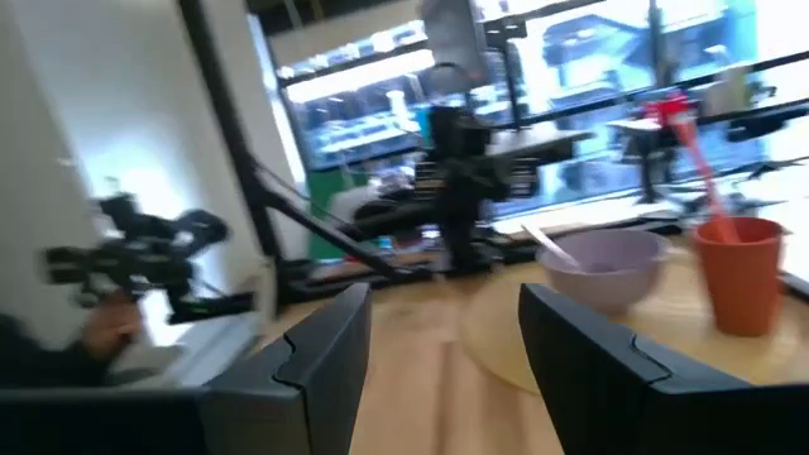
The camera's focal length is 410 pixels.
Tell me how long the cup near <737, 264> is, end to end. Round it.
12 centimetres.

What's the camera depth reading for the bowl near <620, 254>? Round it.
56 centimetres.

